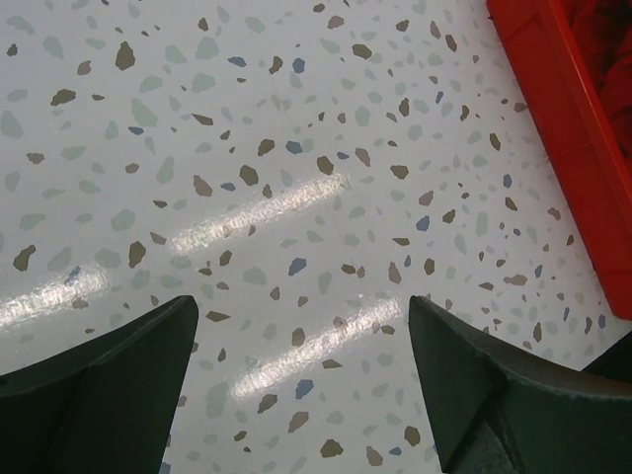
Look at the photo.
**I want to know how far the spot at <593, 181> is from the camera. I need it in metres.**
0.398 m.

**The spot at <248, 321> vs the spot at <450, 415>, which is nearer the lens?**
The spot at <450, 415>.

**What's the distance from my viewpoint to the spot at <331, 102> in metres?**
0.365 m.

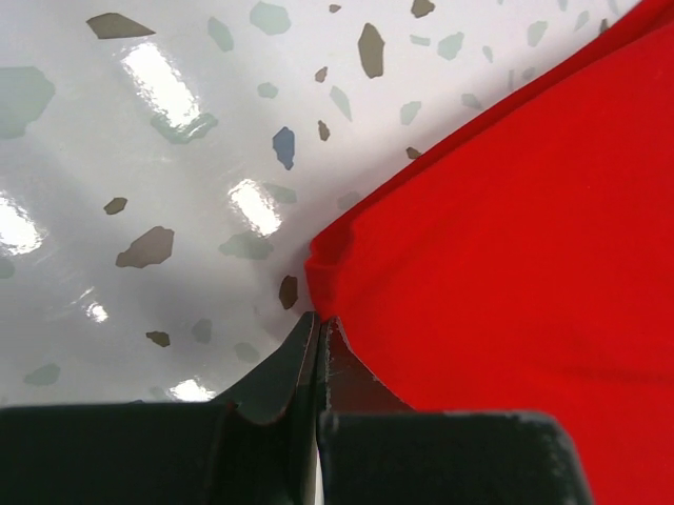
**I want to know how far the spot at <55, 260> is from the camera. I need it in metres.**
0.131 m.

**The spot at <48, 280> vs the spot at <407, 387>, which is nearer the lens?**
The spot at <48, 280>.

**What's the distance from my viewpoint to the spot at <432, 242> in metres?**
0.204 m.

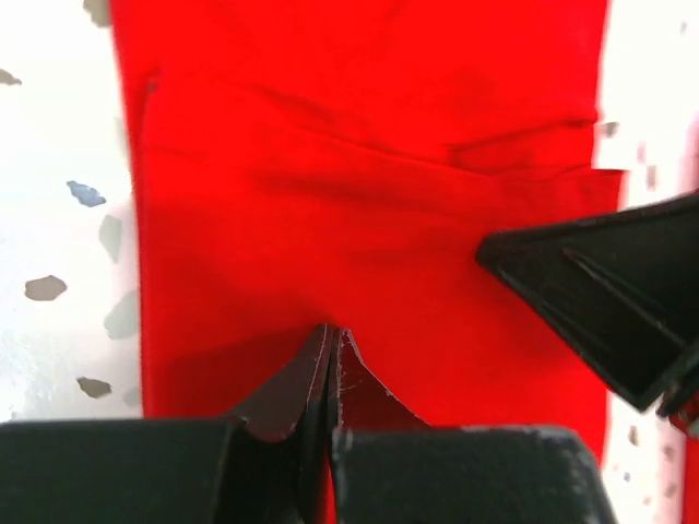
**I want to know how far the spot at <50, 299> is from the camera. I need it in metres.**
0.131 m.

**What's the distance from my viewpoint to the spot at <466, 380> in metres?**
0.193 m.

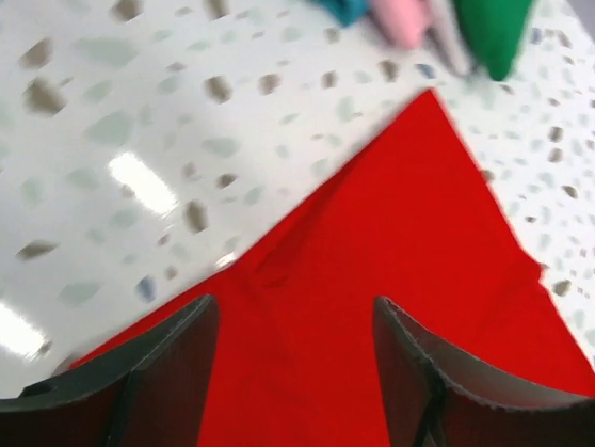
**I want to know how far the spot at <362, 257> is from the camera. I need it in metres.**
0.314 m.

**What's the distance from my viewpoint to the spot at <166, 337> in metres?**
0.101 m.

